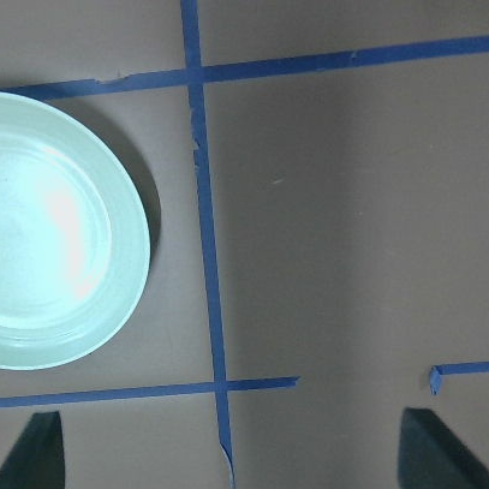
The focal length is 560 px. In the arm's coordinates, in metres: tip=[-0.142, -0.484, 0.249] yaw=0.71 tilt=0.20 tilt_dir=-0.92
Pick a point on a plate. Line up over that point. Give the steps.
Plate: pixel (3, 225)
Where the gripper would land: (217, 201)
Offset right in the picture ≈ -0.150 m
Offset up in the picture ≈ -0.012 m
Picture right, in the arm's axes = (cos(yaw), sin(yaw)) = (cos(0.71), sin(0.71)) = (0.758, 0.652)
Picture up, in the arm's axes = (-sin(yaw), cos(yaw)) = (-0.652, 0.758)
Move = offset right × picture right + offset up × picture up = -0.150 × (0.758, 0.652) + (-0.012) × (-0.652, 0.758) = (-0.106, -0.107) m
Goal = tip + move = (-0.142, -0.484) + (-0.106, -0.107) = (-0.248, -0.591) m
Distance to move = √((-0.106)² + (-0.107)²) = 0.151 m
Lined up already (within 0.02 m)? 0.151 ≥ 0.02, so no
